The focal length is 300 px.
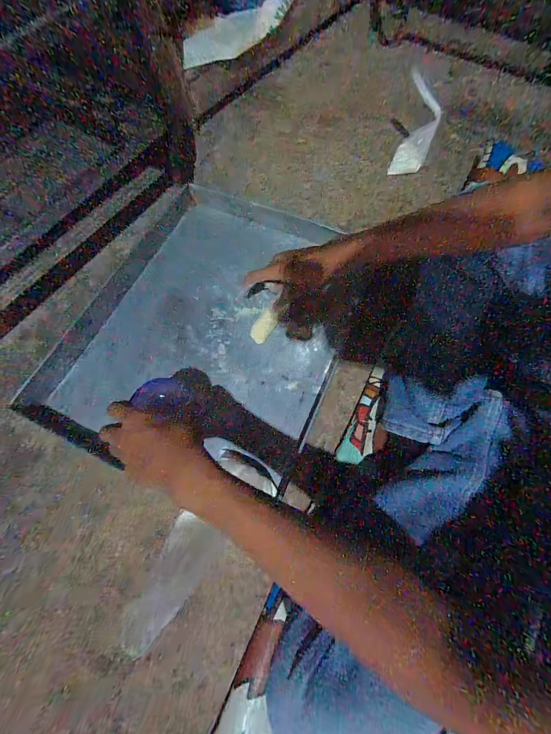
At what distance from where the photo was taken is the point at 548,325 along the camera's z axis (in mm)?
354

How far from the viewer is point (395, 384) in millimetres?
460

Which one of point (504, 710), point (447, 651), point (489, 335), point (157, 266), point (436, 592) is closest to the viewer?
point (504, 710)

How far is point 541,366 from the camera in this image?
360 millimetres

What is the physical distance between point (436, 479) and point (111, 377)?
0.514 m

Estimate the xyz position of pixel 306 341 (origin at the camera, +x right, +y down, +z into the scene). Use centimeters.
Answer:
(5.4, -4.6, 52.1)

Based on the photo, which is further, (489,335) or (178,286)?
(178,286)

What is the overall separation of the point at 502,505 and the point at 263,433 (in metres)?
0.310

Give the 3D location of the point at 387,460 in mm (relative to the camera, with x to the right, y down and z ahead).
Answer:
(154, 128, 420)

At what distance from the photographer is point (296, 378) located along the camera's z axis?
51.1cm

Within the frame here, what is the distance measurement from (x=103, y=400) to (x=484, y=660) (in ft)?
1.793

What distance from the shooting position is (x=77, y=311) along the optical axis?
1.721ft

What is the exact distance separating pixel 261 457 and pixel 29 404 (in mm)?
358

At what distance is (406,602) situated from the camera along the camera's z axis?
11.67 inches

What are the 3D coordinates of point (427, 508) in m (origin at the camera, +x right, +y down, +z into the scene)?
(0.181, 0.167, 0.362)

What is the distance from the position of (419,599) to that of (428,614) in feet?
0.043

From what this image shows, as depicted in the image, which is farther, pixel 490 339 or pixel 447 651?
pixel 490 339

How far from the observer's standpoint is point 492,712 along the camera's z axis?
21.7 cm

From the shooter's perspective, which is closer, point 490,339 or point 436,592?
point 436,592

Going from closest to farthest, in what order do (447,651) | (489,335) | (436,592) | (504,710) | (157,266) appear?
(504,710)
(447,651)
(436,592)
(489,335)
(157,266)

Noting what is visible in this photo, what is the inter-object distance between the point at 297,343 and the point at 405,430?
21.6 centimetres

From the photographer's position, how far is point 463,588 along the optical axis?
0.294m

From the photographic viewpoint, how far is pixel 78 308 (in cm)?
52.5
